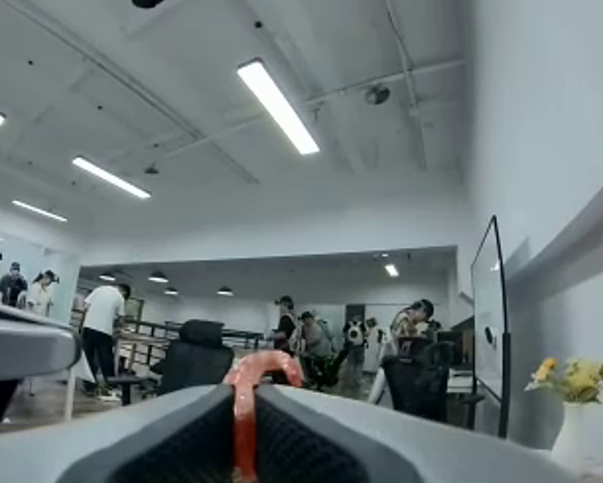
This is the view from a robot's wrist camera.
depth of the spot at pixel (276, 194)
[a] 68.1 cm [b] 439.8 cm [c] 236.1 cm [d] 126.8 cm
b

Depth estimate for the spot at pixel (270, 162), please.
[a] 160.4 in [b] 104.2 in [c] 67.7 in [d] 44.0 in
a

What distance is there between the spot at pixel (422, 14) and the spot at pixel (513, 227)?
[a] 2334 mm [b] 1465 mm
b

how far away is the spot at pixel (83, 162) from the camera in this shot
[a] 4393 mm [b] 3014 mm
b

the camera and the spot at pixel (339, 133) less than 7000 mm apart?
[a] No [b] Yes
b

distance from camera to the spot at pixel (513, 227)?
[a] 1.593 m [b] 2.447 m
a

